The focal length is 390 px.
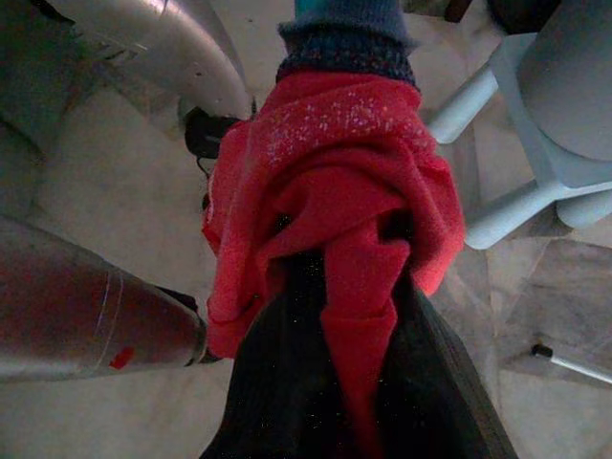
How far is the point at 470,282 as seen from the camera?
31.70 inches

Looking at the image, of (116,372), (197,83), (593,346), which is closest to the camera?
(116,372)

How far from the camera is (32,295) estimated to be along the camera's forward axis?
0.21 metres

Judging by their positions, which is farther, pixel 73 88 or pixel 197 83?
pixel 73 88

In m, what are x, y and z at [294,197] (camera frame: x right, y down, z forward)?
(-0.003, -0.006, 0.077)

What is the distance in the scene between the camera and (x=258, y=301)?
0.10 metres

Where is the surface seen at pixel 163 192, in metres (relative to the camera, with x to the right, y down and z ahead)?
(-0.311, -0.071, 0.833)

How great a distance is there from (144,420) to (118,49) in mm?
651

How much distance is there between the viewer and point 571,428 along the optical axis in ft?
2.41

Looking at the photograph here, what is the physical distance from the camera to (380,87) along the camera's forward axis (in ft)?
0.25

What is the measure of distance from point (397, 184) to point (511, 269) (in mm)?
865

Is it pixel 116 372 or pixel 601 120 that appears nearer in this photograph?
pixel 116 372

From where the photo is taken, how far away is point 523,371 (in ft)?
2.50

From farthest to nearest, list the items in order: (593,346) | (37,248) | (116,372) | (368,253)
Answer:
1. (593,346)
2. (116,372)
3. (37,248)
4. (368,253)

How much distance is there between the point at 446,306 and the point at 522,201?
25.9 cm

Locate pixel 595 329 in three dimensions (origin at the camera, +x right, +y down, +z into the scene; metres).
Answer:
(0.597, 0.215, 0.794)

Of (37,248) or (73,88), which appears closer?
(37,248)

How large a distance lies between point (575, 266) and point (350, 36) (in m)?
0.95

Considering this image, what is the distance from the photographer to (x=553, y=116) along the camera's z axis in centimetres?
54.7

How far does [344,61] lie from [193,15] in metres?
0.30

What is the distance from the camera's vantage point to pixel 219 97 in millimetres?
415

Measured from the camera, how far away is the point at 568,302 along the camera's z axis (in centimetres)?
80.7
